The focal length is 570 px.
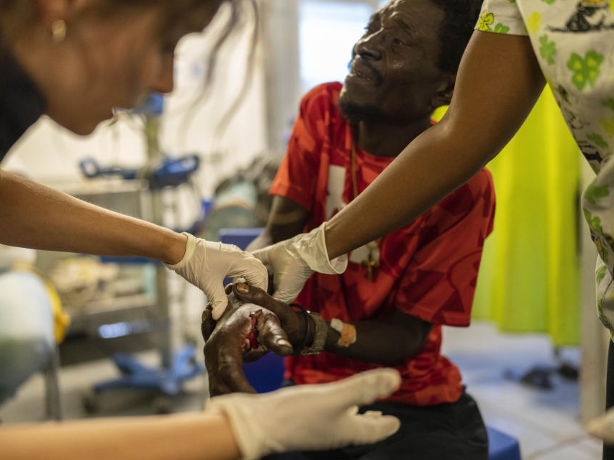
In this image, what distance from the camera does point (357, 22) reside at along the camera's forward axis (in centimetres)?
316

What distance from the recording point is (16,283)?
75.8 inches

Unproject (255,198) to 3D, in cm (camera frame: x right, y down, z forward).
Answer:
(-20, -12, 221)

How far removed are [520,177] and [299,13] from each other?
173 centimetres

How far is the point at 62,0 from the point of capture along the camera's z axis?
0.51m

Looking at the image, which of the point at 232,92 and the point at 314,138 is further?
the point at 232,92

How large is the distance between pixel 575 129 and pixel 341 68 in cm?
63

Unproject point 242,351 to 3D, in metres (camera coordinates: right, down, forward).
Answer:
(-0.09, 0.18, 0.83)

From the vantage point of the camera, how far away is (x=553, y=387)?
98.2 inches

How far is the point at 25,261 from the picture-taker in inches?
83.6

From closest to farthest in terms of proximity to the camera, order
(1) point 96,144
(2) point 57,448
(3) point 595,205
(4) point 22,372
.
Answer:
(2) point 57,448
(3) point 595,205
(4) point 22,372
(1) point 96,144

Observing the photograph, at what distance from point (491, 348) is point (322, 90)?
2226 millimetres

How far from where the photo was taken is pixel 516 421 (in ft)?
7.22

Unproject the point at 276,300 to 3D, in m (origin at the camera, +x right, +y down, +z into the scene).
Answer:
(-0.05, 0.12, 0.94)

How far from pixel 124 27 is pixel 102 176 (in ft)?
6.55

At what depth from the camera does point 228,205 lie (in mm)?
1936

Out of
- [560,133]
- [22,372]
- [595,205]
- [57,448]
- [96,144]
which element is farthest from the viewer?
[96,144]

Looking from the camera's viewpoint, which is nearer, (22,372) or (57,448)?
(57,448)

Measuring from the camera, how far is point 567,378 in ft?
8.47

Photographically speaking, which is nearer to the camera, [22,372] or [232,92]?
[22,372]

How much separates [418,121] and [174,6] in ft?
2.05

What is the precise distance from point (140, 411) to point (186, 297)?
99 centimetres

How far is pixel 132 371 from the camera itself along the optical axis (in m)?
2.55
